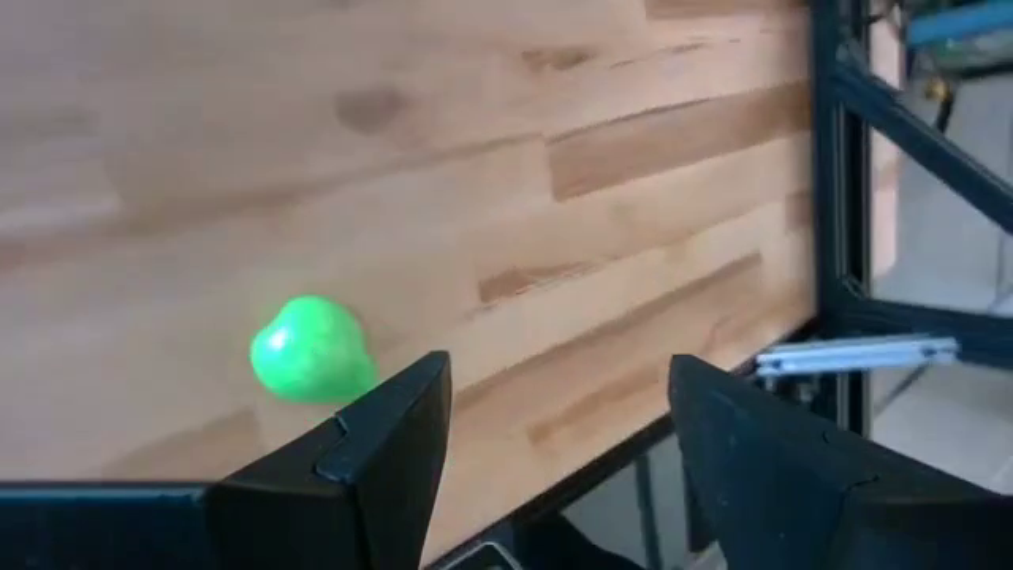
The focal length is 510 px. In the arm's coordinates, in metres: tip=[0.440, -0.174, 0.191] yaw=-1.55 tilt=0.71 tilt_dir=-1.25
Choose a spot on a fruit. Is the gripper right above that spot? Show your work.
Fruit: pixel (309, 349)
Going straight down, the gripper lands at: (306, 288)
Error right in the image ~ -0.006 m
Error up in the image ~ -0.024 m
Image right, in the arm's axes = (cos(yaw), sin(yaw)) = (cos(-1.55), sin(-1.55)) = (0.021, -1.000)
Image up, in the arm's axes = (-sin(yaw), cos(yaw)) = (1.000, 0.021)
Move = error right * image right + error up * image up = -0.006 * (0.021, -1.000) + (-0.024) * (1.000, 0.021) = (-0.024, 0.005) m
New position = tip + move = (0.440, -0.174) + (-0.024, 0.005) = (0.416, -0.169) m
Distance to move = sqrt((-0.024)**2 + 0.005**2) = 0.025 m
Lined up (within 0.02 m)? 0.025 >= 0.02, so no
